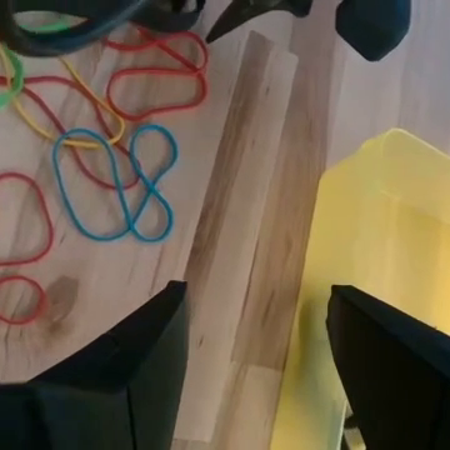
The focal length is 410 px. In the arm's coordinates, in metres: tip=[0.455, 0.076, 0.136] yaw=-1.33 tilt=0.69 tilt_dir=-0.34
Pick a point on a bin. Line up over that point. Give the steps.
Bin: at (405, 238)
Going straight down, the gripper lands at: (143, 301)
Gap right in the picture ≈ 0.217 m
Gap up in the picture ≈ 0.054 m
Picture right, in the arm's axes = (cos(yaw), sin(yaw)) = (cos(-1.33), sin(-1.33)) = (0.238, -0.971)
Picture up, in the arm's axes = (-sin(yaw), cos(yaw)) = (0.971, 0.238)
Move = gap right · picture right + gap up · picture up = 0.217 · (0.238, -0.971) + 0.054 · (0.971, 0.238) = (0.104, -0.198) m
Target = tip + move = (0.455, 0.076) + (0.104, -0.198) = (0.559, -0.122) m
Length of the move = √(0.104² + (-0.198)²) = 0.224 m
Lined up before moving (within 0.02 m)? 0.224 ≥ 0.02, so no
